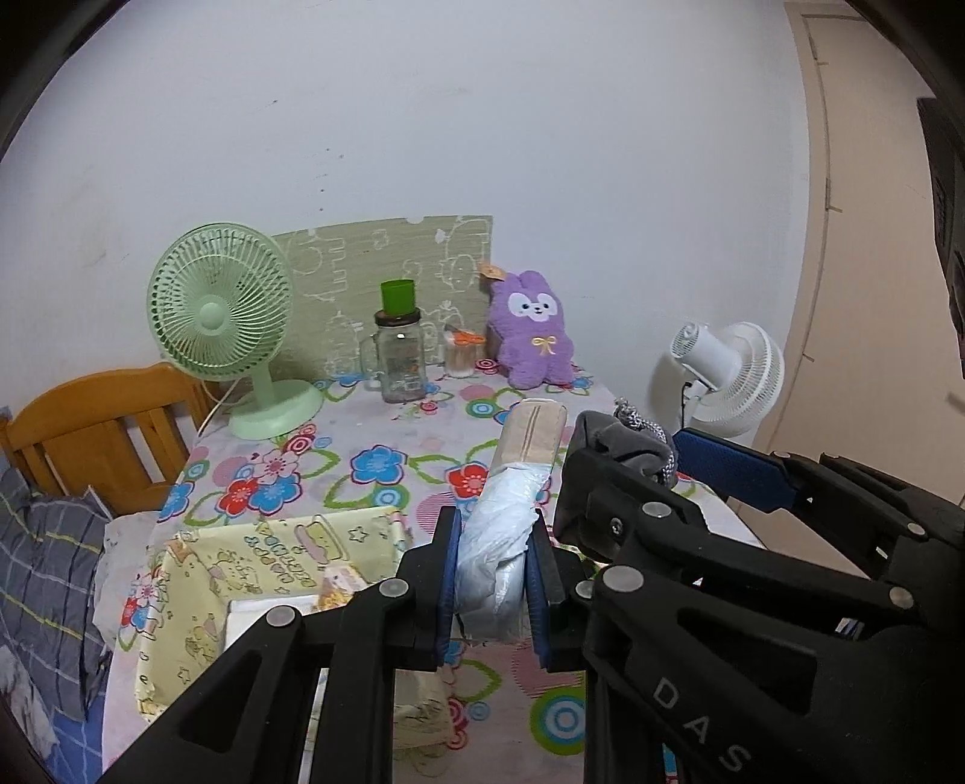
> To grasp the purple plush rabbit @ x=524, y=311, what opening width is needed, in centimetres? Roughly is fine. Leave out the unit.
11
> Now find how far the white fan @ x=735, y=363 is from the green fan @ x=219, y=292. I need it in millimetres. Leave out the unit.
946
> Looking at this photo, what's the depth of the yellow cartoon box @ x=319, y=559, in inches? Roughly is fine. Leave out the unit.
10
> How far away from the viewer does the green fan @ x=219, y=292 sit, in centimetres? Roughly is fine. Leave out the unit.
34
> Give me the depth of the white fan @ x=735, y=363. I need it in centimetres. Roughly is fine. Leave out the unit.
69
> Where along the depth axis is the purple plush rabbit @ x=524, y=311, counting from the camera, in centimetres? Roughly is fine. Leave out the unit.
61
